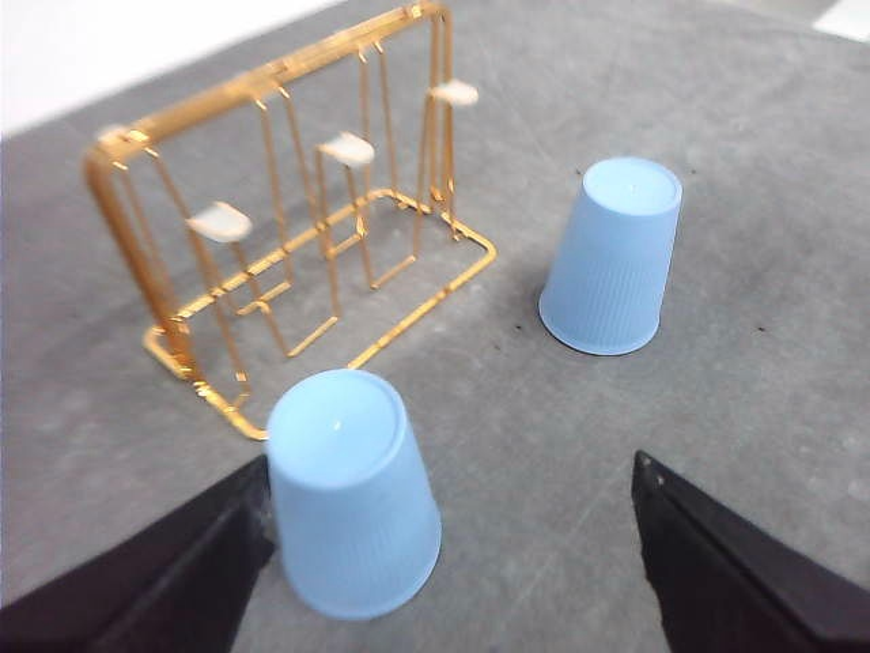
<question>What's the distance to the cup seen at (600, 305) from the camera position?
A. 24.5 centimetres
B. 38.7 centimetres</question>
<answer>B. 38.7 centimetres</answer>
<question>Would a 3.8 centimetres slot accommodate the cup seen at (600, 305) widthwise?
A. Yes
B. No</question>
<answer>B. No</answer>
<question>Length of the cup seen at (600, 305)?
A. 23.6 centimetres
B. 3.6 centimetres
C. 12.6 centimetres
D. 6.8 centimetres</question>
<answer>C. 12.6 centimetres</answer>
